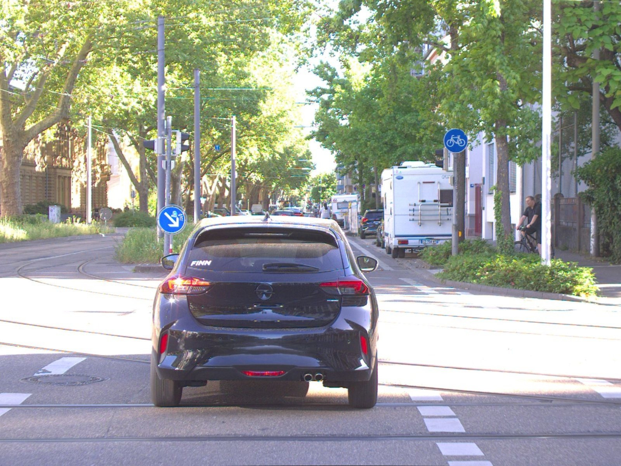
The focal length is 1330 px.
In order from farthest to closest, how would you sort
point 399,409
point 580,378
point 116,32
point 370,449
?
point 116,32, point 580,378, point 399,409, point 370,449

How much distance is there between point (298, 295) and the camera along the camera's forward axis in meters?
9.00

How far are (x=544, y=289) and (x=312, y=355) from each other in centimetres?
1565

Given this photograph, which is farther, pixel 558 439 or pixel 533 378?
pixel 533 378

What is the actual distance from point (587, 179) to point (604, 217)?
6.64 metres

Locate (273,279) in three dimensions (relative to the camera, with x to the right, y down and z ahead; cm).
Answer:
(-25, 31, 910)

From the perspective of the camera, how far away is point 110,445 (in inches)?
340

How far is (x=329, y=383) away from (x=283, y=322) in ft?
2.45

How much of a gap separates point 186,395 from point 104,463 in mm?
1212

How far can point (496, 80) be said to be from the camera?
27875 millimetres

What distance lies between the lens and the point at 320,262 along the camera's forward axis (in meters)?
9.23

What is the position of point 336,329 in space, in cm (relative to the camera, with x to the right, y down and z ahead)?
(17, 65, 906)

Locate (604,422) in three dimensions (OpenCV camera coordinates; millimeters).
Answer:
(2088, 1339, 9428)

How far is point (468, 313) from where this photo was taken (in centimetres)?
1869

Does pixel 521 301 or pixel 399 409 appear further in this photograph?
pixel 521 301

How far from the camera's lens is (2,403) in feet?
33.8

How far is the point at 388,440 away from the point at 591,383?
3244 millimetres

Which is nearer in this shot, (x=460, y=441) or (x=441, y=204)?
(x=460, y=441)

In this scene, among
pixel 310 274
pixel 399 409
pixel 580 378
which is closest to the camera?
pixel 310 274

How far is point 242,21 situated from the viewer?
61.5 metres

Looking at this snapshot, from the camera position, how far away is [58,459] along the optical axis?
813 cm

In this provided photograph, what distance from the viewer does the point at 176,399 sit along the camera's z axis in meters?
9.31

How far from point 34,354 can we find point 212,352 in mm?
5063
